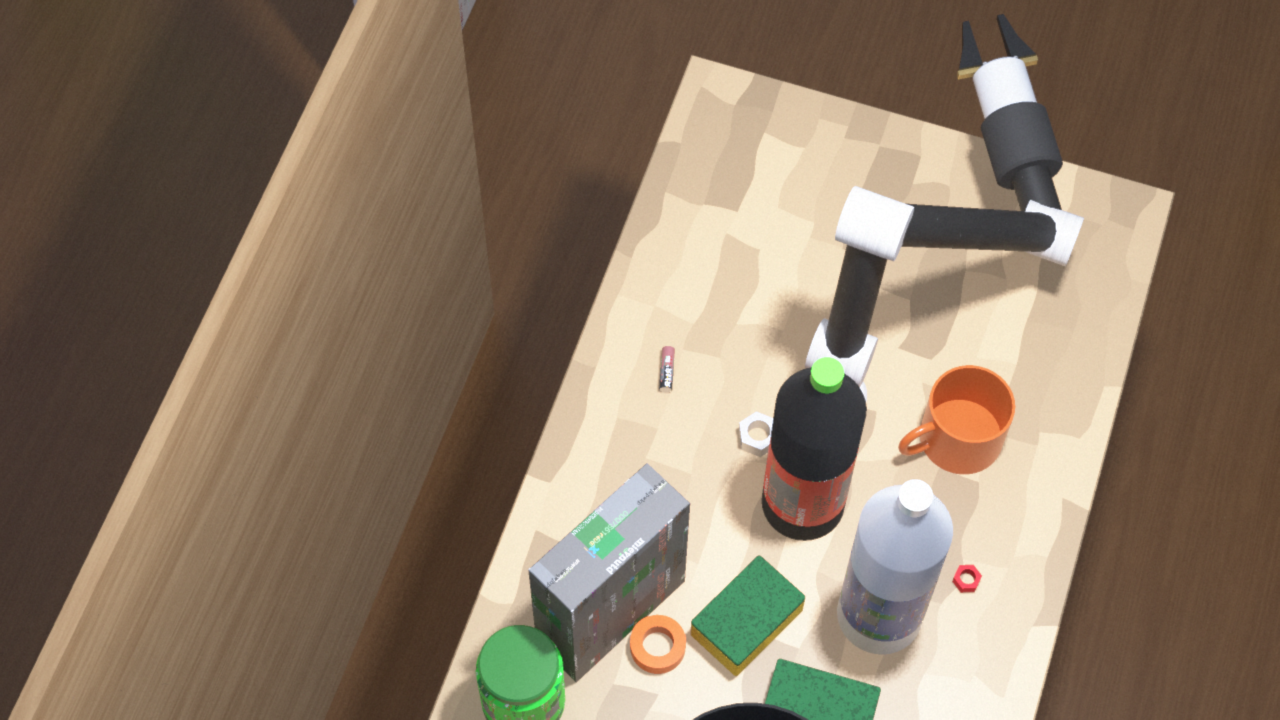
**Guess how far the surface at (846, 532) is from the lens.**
7.5 ft

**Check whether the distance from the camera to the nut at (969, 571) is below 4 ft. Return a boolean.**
False

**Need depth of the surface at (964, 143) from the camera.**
8.2 ft

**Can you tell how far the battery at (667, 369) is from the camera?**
7.7 ft

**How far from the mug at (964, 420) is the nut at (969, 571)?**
0.6 ft

